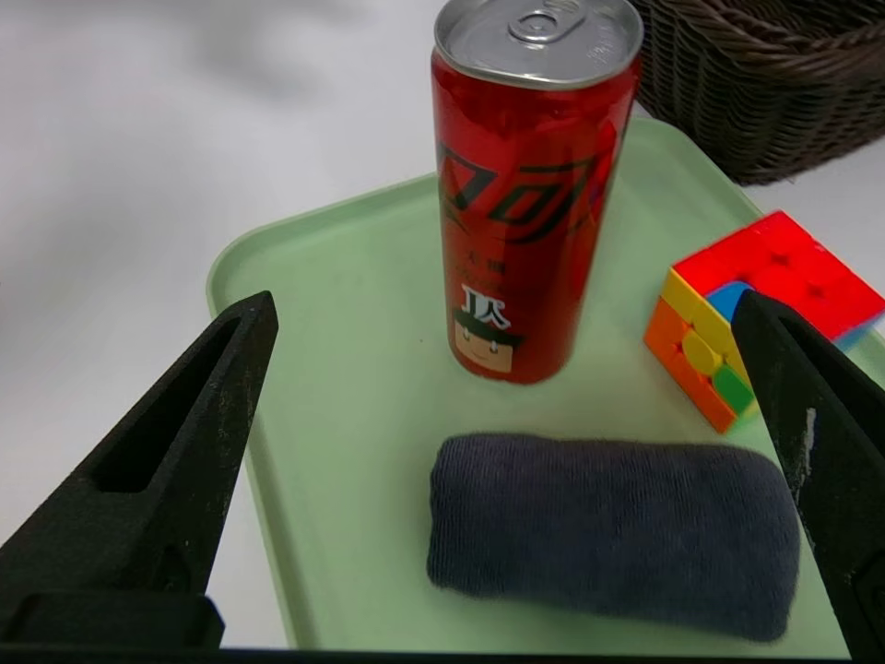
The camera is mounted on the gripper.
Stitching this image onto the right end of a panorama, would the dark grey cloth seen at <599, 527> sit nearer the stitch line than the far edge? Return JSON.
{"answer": "no"}

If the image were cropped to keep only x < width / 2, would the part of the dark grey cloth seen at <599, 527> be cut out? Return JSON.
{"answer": "yes"}

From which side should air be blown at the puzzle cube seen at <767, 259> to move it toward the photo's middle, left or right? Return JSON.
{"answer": "right"}

